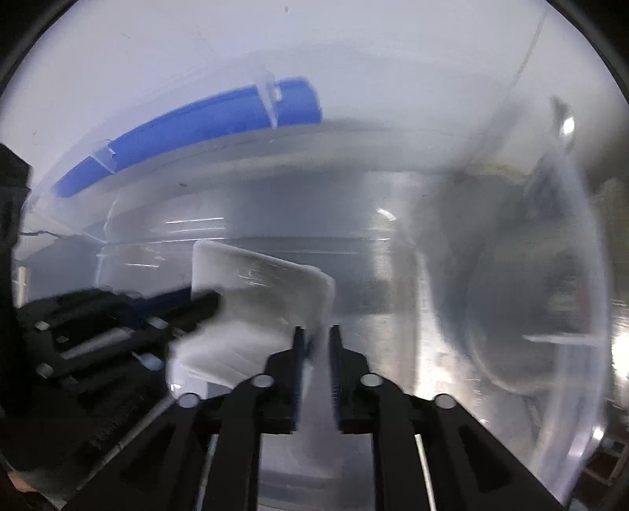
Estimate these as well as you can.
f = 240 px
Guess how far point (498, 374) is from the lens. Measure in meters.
Approximately 0.099 meters.
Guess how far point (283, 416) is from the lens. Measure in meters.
Approximately 0.064 meters.
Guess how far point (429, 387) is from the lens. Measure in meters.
Approximately 0.108 meters.
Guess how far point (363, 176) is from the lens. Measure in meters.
Approximately 0.134 meters.
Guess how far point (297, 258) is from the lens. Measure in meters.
Approximately 0.132 meters.
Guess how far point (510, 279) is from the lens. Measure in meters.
Approximately 0.109 meters.
